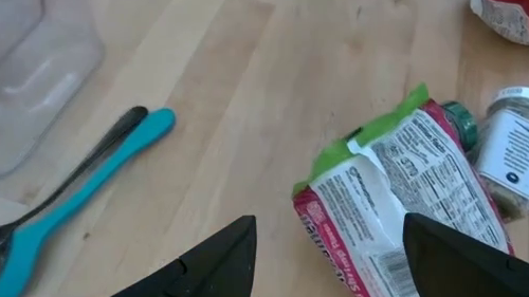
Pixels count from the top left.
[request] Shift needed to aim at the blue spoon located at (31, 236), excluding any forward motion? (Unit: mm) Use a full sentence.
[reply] To aim the arm at the blue spoon located at (31, 236), jog it 177 mm left and 60 mm down.
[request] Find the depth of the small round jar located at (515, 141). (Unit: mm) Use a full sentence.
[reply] The small round jar located at (515, 141) sits 243 mm from the camera.
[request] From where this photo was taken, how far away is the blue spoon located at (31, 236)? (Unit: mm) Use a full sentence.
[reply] Looking through the camera, the blue spoon located at (31, 236) is about 213 mm away.
